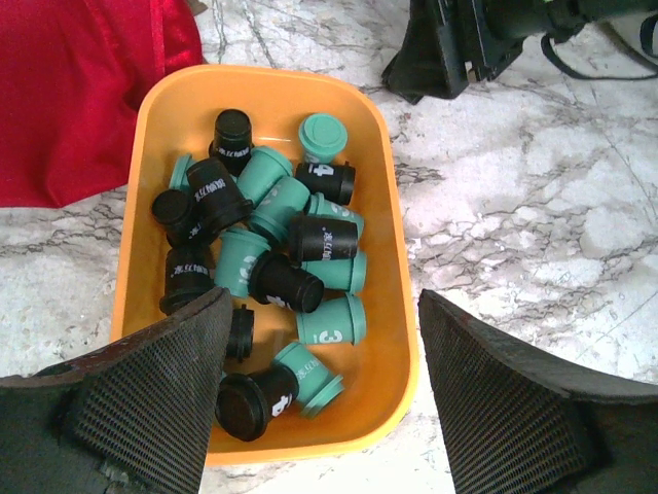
Q: To centre the orange basket at (179, 110) in a zoomed-in view, which direction should the view window pan, left or right?
A: left
Q: Which half of the picture would contain the part of the orange basket at (179, 110), right or left, after a flip that keeps the left and right edges where they are?
A: left
